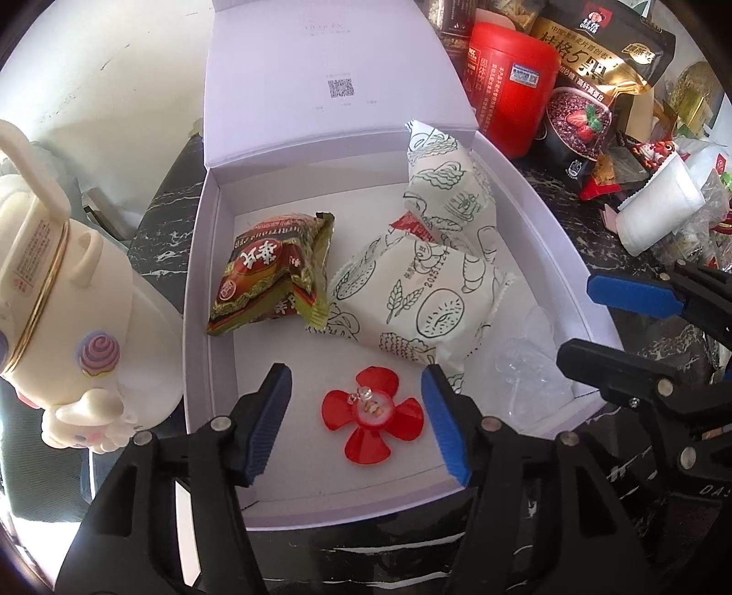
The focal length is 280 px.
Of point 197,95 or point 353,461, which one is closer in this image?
point 353,461

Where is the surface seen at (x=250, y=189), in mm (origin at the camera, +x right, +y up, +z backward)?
(-86, 83, -204)

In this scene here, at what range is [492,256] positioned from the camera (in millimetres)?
171

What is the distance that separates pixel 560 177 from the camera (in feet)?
0.86

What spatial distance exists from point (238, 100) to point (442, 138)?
0.531ft

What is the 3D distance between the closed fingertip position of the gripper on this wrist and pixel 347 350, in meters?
0.04

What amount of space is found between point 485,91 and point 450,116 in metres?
0.08

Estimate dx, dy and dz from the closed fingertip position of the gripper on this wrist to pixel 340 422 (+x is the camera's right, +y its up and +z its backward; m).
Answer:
(-0.009, -0.035, -0.011)

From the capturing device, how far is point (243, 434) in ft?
0.23

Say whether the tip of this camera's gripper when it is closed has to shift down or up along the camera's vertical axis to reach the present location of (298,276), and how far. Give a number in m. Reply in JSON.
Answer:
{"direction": "up", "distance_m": 0.042}

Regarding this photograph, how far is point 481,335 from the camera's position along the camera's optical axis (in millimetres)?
135

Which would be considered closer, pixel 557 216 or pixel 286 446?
pixel 286 446

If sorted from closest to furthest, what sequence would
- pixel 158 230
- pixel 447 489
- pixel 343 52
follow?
1. pixel 447 489
2. pixel 343 52
3. pixel 158 230

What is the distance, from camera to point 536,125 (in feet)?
0.75

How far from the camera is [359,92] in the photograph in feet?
0.60

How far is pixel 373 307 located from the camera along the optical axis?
136 mm

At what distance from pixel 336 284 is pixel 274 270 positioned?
39 millimetres

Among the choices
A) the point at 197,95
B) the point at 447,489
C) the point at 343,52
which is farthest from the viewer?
the point at 197,95

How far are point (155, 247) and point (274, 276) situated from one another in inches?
6.97

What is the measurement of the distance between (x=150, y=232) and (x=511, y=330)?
336 millimetres

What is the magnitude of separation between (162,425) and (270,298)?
12.5cm

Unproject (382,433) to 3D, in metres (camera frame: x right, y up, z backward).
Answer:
(0.014, -0.078, -0.142)

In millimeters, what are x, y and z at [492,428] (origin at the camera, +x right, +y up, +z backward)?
(41, -41, -72)

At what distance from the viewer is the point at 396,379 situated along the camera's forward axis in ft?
0.50

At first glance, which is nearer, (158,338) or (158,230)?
(158,338)

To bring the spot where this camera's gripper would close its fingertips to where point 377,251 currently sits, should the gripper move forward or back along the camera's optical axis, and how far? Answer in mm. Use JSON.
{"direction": "forward", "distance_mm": 24}

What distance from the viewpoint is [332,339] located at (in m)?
0.17
